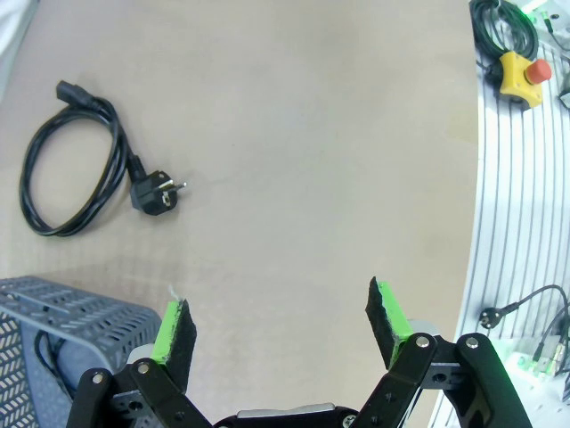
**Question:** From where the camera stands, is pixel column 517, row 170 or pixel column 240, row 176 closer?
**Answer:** Pixel column 240, row 176.

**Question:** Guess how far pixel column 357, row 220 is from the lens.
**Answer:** 11.7 in.

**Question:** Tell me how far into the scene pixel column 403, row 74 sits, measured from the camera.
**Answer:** 11.8 in.

